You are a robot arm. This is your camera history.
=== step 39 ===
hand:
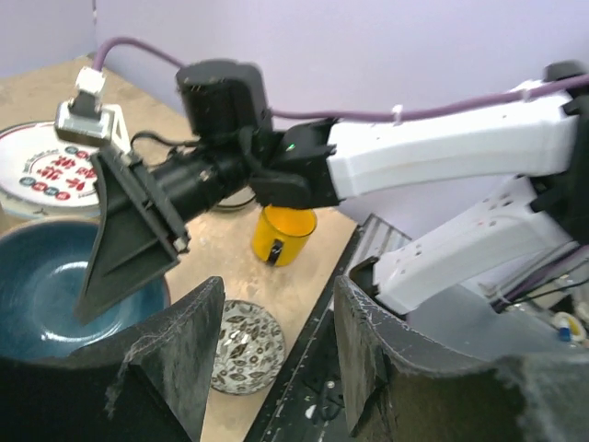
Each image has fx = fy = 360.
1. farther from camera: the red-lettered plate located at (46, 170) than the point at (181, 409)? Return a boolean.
True
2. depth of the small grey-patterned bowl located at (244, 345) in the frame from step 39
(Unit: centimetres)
Approximately 47.5 cm.
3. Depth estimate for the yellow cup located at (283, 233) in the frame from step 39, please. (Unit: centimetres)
Approximately 52.5 cm.
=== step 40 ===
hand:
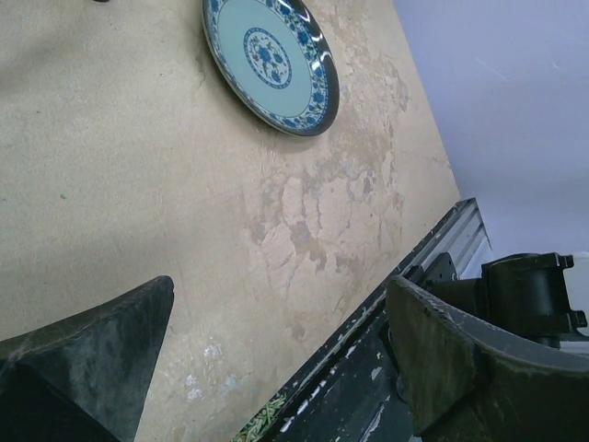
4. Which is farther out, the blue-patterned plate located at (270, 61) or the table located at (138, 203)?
The blue-patterned plate.
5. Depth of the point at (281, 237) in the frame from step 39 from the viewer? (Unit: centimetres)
Approximately 52.9 cm.
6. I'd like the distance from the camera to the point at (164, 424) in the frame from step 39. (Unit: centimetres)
Approximately 7.6 cm.
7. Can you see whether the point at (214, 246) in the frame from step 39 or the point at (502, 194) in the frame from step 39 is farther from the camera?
The point at (214, 246) in the frame from step 39.
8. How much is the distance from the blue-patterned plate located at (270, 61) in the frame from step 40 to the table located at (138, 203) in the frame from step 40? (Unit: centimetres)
Approximately 17.7 cm.
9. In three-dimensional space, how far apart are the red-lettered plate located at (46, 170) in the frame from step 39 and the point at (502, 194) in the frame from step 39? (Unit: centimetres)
Approximately 59.6 cm.
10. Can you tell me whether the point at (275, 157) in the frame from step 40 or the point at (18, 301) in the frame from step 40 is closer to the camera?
The point at (18, 301) in the frame from step 40.
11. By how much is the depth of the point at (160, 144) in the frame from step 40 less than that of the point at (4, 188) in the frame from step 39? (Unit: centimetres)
23.9 cm.
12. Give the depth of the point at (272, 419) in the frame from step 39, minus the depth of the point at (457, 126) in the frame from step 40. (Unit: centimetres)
-15.8 cm.
